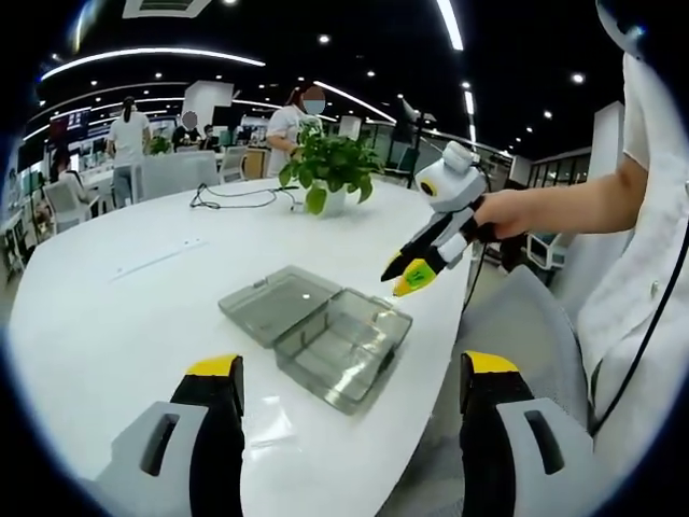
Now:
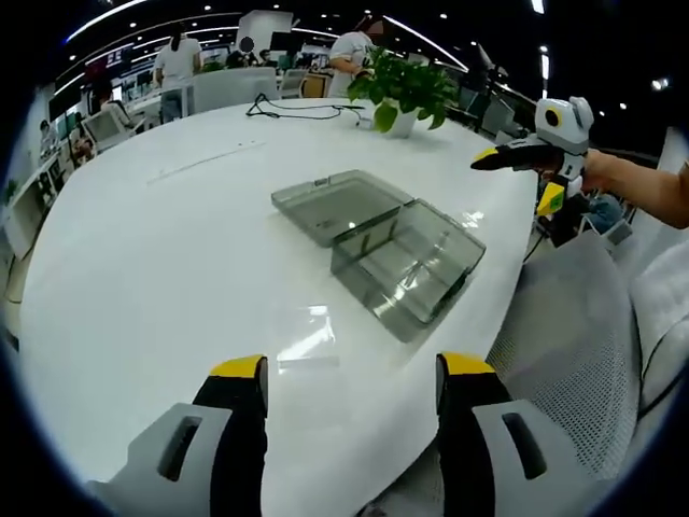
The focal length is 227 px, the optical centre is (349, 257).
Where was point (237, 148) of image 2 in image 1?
[183, 246]
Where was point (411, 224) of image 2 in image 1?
[344, 311]
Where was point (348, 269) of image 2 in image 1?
[290, 365]
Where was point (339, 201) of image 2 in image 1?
[276, 302]
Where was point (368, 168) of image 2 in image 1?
[302, 258]
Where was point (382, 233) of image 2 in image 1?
[317, 325]
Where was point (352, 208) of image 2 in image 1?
[288, 307]
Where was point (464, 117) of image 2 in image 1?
[397, 174]
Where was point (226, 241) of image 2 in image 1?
[186, 346]
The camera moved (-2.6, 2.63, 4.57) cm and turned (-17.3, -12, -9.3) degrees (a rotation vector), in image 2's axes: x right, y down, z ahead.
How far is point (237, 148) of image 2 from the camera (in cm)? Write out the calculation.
Same point in image 1: (183, 246)
Lens distortion: too large to triangulate
Estimated depth ≈ 42.4 cm
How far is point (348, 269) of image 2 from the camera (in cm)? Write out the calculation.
Same point in image 1: (290, 365)
Lens distortion: too large to triangulate
Estimated depth ≈ 20.8 cm
